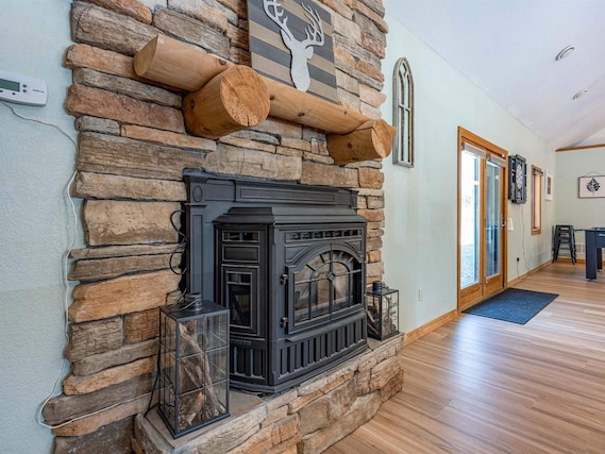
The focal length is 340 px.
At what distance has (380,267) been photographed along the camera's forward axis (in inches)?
97.1

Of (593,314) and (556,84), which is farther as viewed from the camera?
(556,84)

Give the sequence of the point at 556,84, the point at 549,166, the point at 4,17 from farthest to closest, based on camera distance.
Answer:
the point at 549,166, the point at 556,84, the point at 4,17

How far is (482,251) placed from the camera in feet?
14.1

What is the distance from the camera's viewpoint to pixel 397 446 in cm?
163

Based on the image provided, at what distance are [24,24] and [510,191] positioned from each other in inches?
219

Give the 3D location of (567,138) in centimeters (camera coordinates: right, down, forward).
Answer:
(540, -180, 684)

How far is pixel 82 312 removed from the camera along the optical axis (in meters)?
1.20

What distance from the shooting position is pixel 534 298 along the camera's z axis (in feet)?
14.3

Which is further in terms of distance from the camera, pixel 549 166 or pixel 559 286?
pixel 549 166

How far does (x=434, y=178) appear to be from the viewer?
3.22 meters

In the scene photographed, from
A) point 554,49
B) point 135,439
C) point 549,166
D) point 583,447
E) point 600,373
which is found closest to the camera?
point 135,439

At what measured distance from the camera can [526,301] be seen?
4211 millimetres

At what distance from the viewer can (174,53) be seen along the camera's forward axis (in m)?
1.14

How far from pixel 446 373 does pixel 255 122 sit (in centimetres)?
211

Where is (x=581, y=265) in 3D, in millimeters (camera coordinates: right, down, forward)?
(5735, 786, 6894)

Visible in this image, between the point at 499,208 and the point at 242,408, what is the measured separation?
15.5 feet

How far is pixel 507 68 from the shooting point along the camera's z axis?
371 centimetres

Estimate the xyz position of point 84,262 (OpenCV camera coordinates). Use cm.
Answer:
(-75, 12, 121)

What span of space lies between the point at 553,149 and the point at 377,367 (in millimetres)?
7766

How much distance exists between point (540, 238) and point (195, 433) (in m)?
7.47

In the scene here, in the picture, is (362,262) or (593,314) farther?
(593,314)

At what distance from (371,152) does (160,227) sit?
1.19 meters
